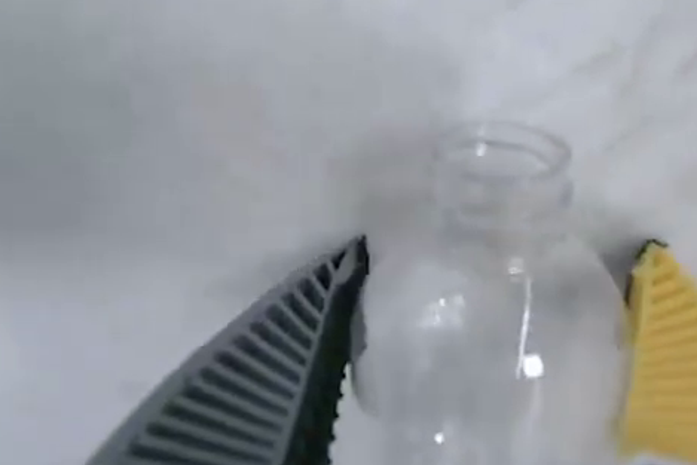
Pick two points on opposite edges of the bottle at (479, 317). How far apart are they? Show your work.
Physical size ≈ 4.1 cm
Edges: (360, 317), (620, 317)
Size in pixels = 620 - 360 = 260 px
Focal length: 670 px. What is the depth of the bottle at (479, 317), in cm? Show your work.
Depth = focal length * physical size / size in pixels = 670 * 4.1 / 260 = 10.6 cm
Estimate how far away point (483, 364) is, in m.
0.10
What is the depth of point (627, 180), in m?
0.12
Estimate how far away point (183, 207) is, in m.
0.12
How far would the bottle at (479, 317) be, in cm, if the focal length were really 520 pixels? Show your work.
Depth = focal length * physical size / size in pixels = 520 * 4.1 / 260 = 8.2 cm
